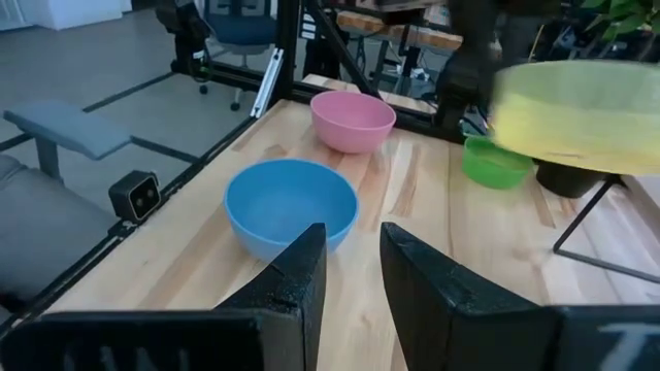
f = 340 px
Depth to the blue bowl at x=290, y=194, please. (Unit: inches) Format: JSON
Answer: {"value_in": 17.6}
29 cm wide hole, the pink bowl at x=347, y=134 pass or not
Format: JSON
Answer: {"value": true}
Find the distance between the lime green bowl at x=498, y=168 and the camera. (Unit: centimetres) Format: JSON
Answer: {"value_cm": 55.6}
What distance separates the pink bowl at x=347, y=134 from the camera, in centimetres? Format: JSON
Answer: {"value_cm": 54.7}
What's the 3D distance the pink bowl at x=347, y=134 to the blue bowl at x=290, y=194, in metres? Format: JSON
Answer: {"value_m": 0.160}
